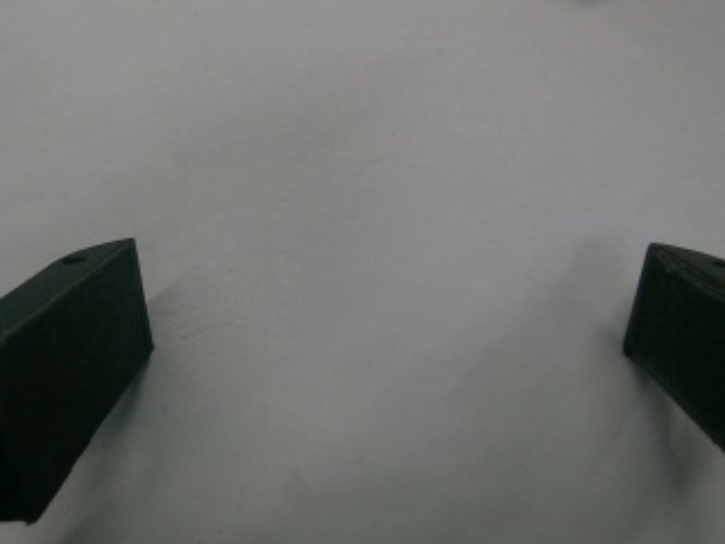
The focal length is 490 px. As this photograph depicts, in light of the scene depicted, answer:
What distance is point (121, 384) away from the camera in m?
0.08

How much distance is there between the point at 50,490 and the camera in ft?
0.20

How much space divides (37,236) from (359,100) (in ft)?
0.26

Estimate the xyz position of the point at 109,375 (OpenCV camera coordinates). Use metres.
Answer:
(-0.038, 0.016, 0.074)

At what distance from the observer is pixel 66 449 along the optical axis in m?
0.06

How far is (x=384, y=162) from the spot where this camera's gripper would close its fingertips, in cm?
2.3

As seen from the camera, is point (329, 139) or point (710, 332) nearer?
point (710, 332)

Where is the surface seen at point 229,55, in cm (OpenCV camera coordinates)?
(-3.5, -5.6, 12.7)

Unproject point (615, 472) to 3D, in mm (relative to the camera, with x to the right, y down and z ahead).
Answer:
(46, 36, 89)

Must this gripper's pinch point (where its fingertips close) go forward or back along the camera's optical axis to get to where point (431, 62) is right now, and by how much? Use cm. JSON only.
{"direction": "forward", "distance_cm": 2.1}

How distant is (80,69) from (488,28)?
0.355 ft

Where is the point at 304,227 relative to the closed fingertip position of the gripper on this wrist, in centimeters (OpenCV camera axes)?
(-1.6, -0.5, 0.0)

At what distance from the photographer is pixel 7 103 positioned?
11.8 cm

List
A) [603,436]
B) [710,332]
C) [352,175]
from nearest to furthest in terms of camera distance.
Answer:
[710,332], [603,436], [352,175]

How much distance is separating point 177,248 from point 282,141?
1.38 inches

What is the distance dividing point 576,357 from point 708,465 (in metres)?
0.03

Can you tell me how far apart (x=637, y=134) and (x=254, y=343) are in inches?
4.12

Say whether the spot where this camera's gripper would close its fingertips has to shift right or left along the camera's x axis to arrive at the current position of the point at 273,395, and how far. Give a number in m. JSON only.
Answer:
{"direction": "left", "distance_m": 0.020}

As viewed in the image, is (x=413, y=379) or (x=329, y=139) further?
(x=329, y=139)

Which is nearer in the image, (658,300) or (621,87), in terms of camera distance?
(658,300)

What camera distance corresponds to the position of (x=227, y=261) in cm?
10.3

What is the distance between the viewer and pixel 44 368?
60 mm

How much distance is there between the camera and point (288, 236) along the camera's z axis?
0.11m

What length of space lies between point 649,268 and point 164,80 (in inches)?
4.57

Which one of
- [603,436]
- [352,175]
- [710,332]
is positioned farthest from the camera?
[352,175]

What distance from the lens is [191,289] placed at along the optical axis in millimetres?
101

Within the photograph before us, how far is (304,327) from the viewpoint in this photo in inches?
3.87
